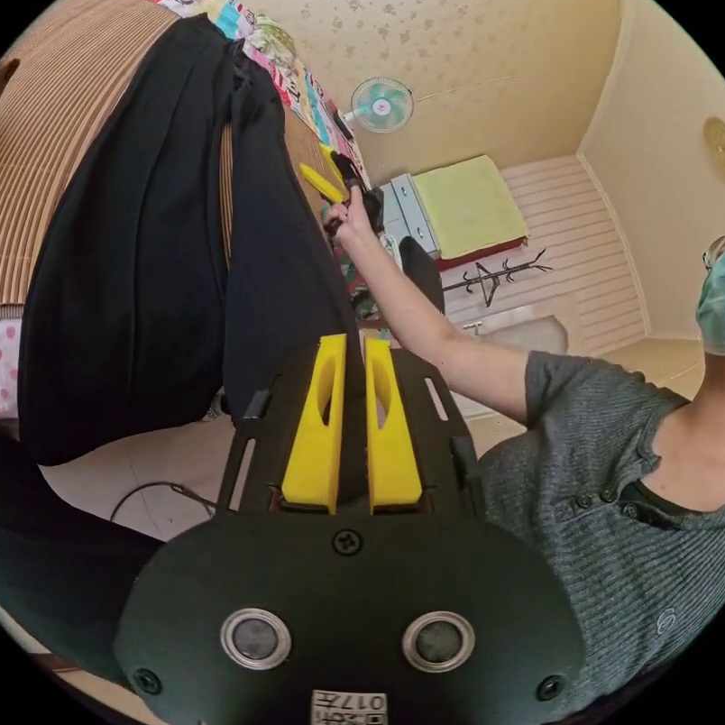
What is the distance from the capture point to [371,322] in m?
0.90

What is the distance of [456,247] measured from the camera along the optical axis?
2.19 m

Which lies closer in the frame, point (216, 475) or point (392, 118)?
point (216, 475)

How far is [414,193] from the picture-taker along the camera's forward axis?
2.10 m

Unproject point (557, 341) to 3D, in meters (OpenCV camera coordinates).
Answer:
(2.064, -0.193, 2.217)

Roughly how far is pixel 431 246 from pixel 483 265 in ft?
2.11

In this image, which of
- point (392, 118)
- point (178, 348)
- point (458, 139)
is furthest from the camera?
point (458, 139)

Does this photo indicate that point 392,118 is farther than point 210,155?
Yes

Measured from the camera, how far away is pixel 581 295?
205.8 cm

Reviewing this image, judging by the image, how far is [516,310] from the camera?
2.33 m

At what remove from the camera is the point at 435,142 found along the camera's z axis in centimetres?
174.1

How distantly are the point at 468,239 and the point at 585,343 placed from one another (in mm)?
1704

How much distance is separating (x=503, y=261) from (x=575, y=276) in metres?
0.86

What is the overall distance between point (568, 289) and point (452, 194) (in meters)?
1.59

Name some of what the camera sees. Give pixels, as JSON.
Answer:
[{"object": "black pants", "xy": [149, 263]}]

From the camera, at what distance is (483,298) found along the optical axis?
7.922 feet

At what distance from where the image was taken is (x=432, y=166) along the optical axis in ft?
6.79

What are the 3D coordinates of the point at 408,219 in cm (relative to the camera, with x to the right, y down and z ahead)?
(44.6, -135.2, 216.1)
